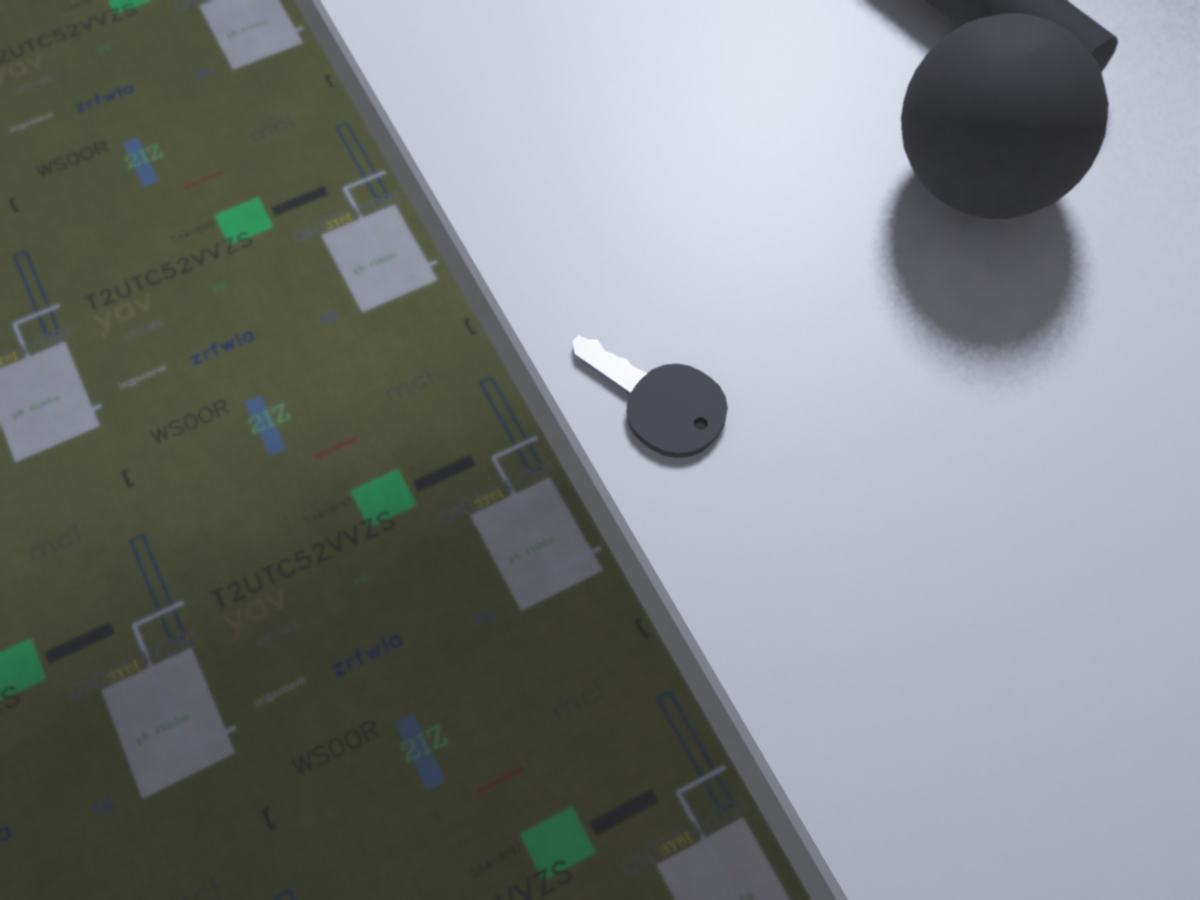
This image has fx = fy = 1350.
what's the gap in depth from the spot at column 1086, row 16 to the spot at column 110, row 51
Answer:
Something like 1144mm.
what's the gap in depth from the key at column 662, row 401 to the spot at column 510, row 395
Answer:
Something like 982mm.
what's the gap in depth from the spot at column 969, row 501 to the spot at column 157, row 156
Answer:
Something like 1123mm.
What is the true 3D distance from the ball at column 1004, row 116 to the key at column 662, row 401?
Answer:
About 118mm apart.
